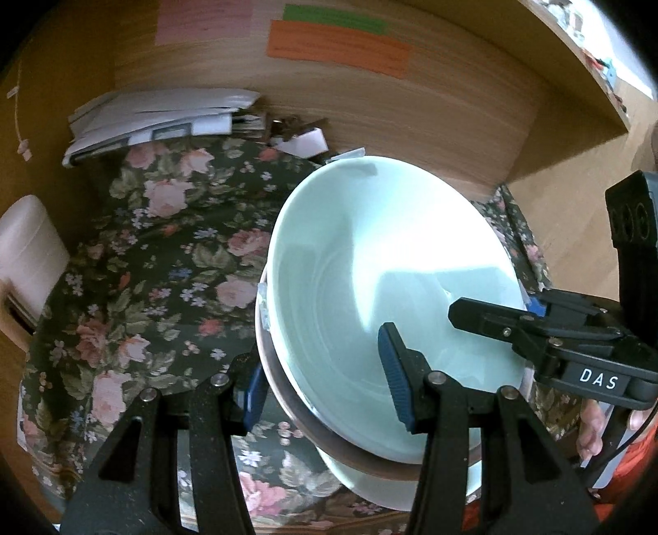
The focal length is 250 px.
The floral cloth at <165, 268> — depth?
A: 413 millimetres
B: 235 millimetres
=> B: 235 millimetres
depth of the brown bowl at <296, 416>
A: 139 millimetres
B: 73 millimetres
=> B: 73 millimetres
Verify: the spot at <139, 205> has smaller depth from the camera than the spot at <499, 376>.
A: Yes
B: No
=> B: No
